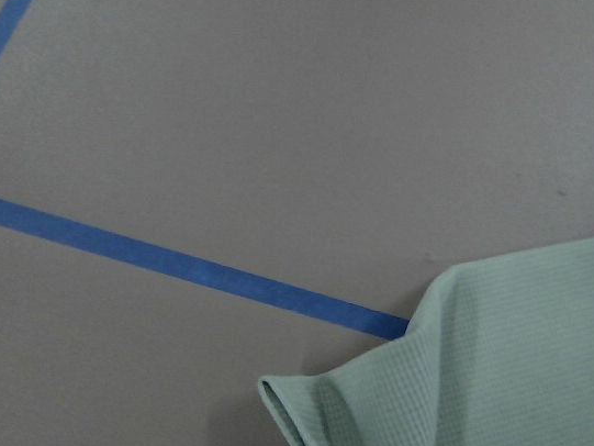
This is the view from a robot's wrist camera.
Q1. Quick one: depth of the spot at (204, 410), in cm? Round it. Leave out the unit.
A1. 18

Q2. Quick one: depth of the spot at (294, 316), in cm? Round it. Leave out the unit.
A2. 20

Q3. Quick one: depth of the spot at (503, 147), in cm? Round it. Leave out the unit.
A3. 23

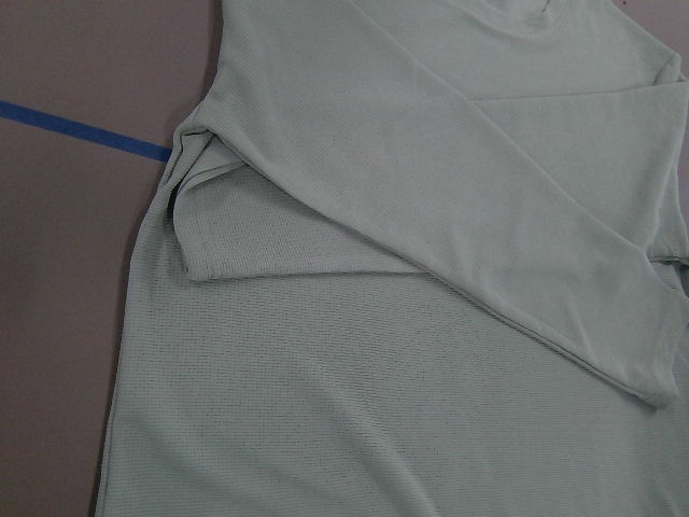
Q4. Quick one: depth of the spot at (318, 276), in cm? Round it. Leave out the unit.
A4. 35

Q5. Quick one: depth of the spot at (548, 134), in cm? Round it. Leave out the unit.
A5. 46

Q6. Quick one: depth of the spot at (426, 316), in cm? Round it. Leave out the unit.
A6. 38

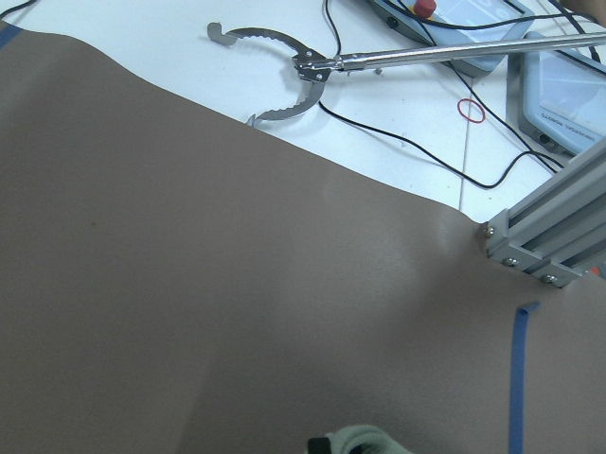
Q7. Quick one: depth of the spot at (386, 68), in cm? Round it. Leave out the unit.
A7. 58

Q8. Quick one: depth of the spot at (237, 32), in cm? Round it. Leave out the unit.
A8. 51

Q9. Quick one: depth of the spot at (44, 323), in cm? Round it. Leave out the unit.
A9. 22

